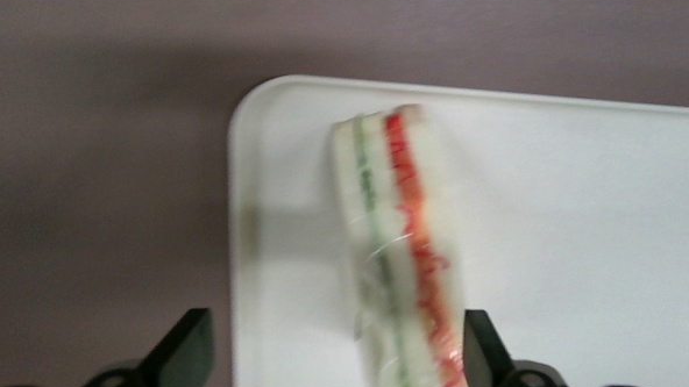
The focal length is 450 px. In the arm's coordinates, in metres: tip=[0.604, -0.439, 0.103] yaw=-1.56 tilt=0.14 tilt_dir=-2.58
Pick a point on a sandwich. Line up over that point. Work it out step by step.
Sandwich: pixel (402, 279)
Where the gripper would land: (340, 250)
Gap right in the picture ≈ 0.028 m
Gap up in the picture ≈ -0.008 m
Picture right, in the arm's axes = (cos(yaw), sin(yaw)) = (cos(-1.56), sin(-1.56)) = (0.011, -1.000)
Picture up, in the arm's axes = (-sin(yaw), cos(yaw)) = (1.000, 0.011)
Move = gap right × picture right + gap up × picture up = 0.028 × (0.011, -1.000) + (-0.008) × (1.000, 0.011) = (-0.008, -0.028) m
New position = tip + move = (0.604, -0.439) + (-0.008, -0.028) = (0.596, -0.467) m
Length of the move = √((-0.008)² + (-0.028)²) = 0.029 m
Lined up to begin with (within 0.02 m)? 0.029 ≥ 0.02, so no
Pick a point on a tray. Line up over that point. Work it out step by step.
Tray: pixel (605, 238)
Where the gripper would land: (340, 250)
Gap right in the picture ≈ 0.165 m
Gap up in the picture ≈ -0.024 m, ignoring height (the point only appears above the landing spot because of the viewpoint)
Picture right, in the arm's axes = (cos(yaw), sin(yaw)) = (cos(-1.56), sin(-1.56)) = (0.011, -1.000)
Picture up, in the arm's axes = (-sin(yaw), cos(yaw)) = (1.000, 0.011)
Move = gap right × picture right + gap up × picture up = 0.165 × (0.011, -1.000) + (-0.024) × (1.000, 0.011) = (-0.022, -0.165) m
New position = tip + move = (0.604, -0.439) + (-0.022, -0.165) = (0.582, -0.604) m
Length of the move = √((-0.022)² + (-0.165)²) = 0.166 m
Lined up to begin with (within 0.02 m)? 0.166 ≥ 0.02, so no
